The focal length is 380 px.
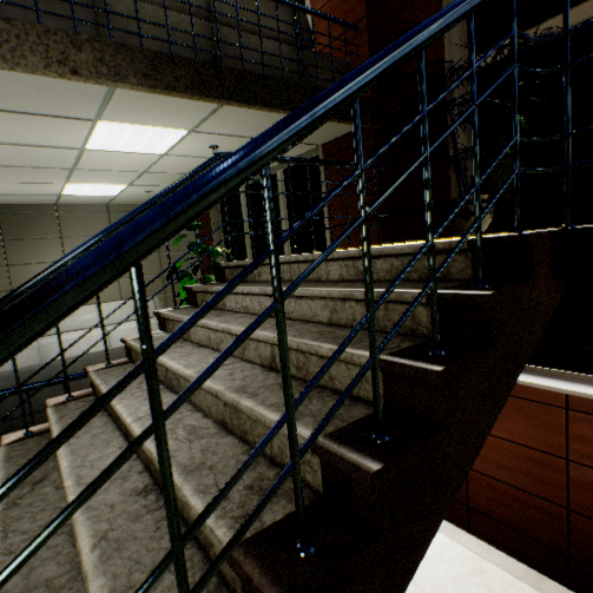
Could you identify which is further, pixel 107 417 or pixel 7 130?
pixel 7 130

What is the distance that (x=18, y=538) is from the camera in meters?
1.54

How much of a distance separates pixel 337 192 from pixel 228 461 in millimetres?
998

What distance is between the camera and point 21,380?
2.87 meters

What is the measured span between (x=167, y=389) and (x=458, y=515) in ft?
13.8

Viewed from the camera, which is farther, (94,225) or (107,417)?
(94,225)

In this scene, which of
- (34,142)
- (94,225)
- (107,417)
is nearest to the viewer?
(107,417)

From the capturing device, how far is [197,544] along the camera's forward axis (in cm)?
119

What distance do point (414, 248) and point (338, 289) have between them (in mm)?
386

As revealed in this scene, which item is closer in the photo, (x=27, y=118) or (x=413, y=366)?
(x=413, y=366)

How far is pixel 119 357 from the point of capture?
10.8 feet

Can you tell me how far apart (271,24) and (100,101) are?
6.78 ft

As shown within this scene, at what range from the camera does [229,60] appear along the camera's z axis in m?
3.84

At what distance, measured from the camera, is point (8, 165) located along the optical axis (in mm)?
4903

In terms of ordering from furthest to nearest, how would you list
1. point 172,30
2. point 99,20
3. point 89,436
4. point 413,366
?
point 172,30, point 99,20, point 89,436, point 413,366

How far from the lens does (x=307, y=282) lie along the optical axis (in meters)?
2.37

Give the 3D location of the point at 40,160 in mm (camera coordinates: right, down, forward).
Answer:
(-3337, -1757, 4856)

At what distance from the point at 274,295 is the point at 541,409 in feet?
12.8

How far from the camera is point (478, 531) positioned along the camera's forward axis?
442 centimetres

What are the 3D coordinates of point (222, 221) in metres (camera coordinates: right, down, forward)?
(-1.75, -1.75, 8.80)

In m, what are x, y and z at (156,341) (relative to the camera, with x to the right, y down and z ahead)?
(-1.04, 0.34, 2.76)

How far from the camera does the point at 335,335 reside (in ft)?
5.26

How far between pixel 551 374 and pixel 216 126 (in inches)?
172
